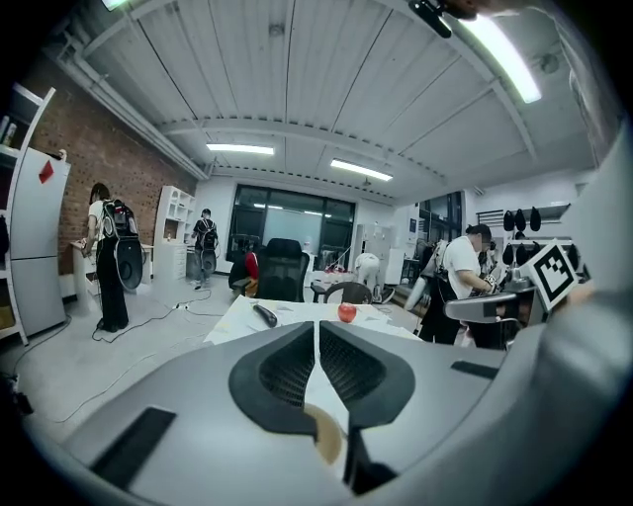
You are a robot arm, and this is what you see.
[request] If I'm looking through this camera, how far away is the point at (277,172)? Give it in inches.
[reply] ~146 inches
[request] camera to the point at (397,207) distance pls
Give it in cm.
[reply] ~438 centimetres
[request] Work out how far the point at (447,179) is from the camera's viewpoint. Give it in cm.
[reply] ~254 centimetres
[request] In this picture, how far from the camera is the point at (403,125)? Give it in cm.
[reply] ~158 centimetres
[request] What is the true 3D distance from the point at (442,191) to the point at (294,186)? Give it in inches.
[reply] ~150 inches
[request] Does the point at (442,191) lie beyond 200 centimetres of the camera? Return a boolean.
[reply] true
